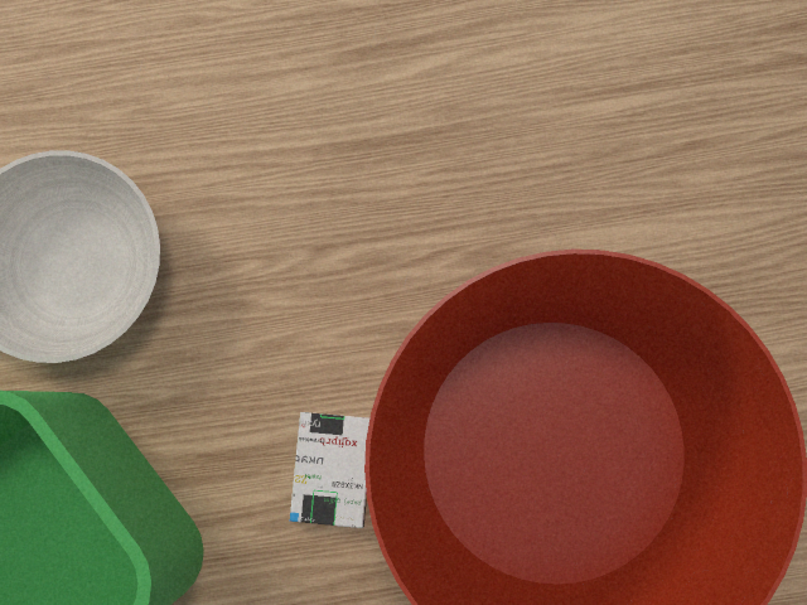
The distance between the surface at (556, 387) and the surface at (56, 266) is 0.315 meters.
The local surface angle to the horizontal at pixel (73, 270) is 0°.
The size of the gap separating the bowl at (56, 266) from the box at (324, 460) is 0.109 meters.
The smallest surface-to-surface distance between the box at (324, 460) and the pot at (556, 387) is 0.026 meters.
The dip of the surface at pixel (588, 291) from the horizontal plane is 77°.
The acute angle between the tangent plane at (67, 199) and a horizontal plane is 35°.
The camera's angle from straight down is 7°.
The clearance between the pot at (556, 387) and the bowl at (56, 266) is 0.157 meters.
